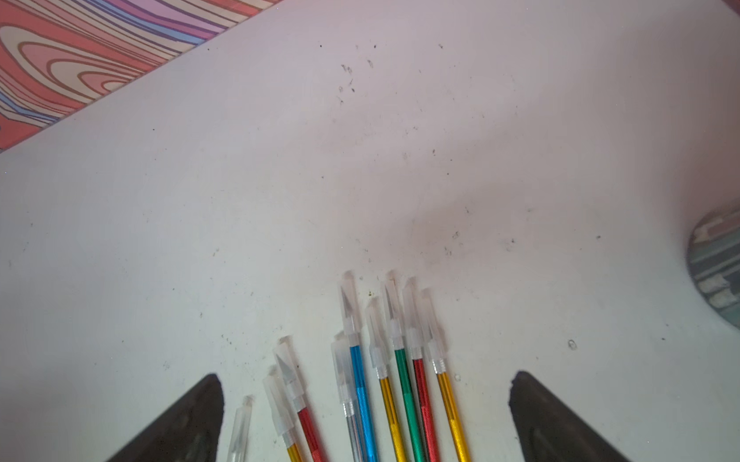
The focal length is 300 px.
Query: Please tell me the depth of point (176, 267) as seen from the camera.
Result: 0.312 m
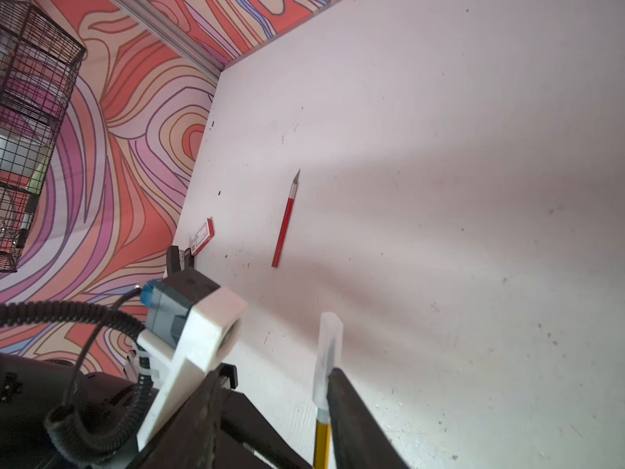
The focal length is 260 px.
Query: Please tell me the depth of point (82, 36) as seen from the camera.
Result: 0.465 m
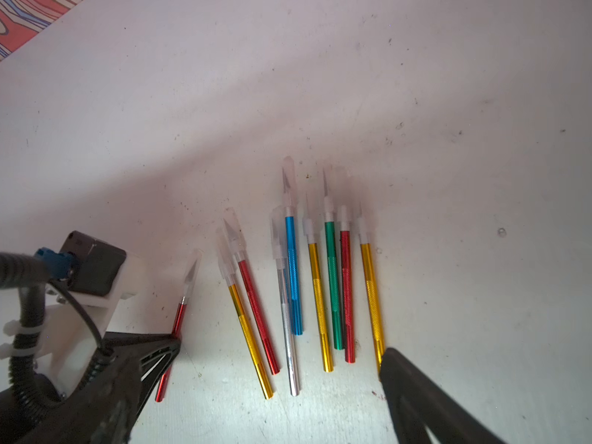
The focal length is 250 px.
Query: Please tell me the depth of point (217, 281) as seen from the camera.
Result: 0.244 m
